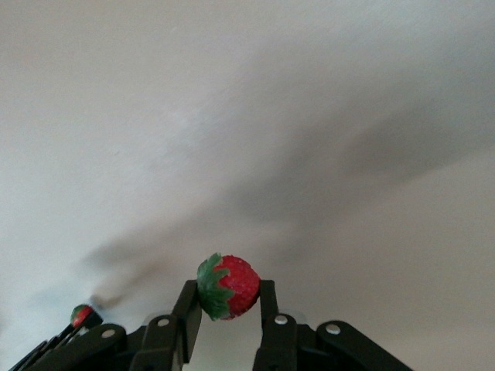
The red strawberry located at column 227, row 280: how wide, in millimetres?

Approx. 29 mm.

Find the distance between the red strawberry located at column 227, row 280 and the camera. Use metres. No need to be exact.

Approx. 0.14 m.

